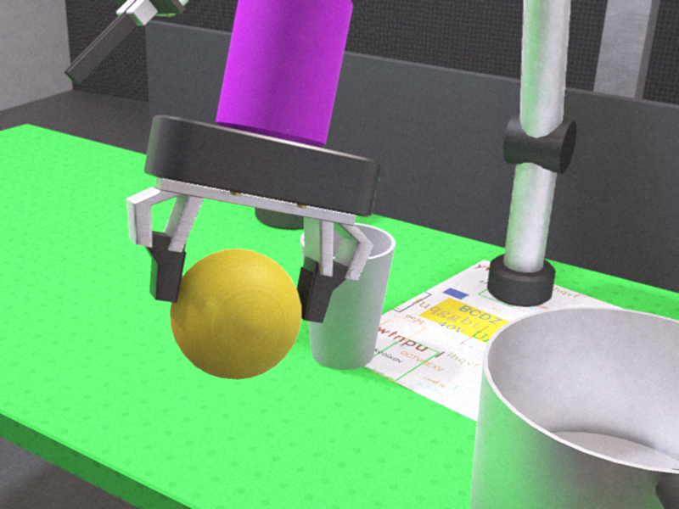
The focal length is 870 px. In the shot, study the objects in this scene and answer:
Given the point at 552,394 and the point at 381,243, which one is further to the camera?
the point at 381,243

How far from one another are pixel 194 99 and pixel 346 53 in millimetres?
348

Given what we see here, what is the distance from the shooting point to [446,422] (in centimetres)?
71.8

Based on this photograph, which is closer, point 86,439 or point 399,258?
point 86,439

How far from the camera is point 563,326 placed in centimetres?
66.3

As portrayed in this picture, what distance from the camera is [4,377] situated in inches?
29.62

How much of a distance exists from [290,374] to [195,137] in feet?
1.339

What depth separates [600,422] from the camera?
698 mm

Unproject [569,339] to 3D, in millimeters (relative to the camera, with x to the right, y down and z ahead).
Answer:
(176, 66, 669)

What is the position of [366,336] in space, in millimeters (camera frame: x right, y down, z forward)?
(24, 73, 773)

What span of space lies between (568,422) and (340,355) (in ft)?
0.665

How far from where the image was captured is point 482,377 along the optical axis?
579mm

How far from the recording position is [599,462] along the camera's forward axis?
1.619 feet

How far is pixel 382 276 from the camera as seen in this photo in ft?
2.460

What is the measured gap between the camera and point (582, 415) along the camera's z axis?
697 mm

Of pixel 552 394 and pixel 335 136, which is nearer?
pixel 552 394

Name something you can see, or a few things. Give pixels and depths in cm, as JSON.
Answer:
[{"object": "ball", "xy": [236, 314], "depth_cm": 41.2}]

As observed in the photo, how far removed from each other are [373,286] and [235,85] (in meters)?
0.356
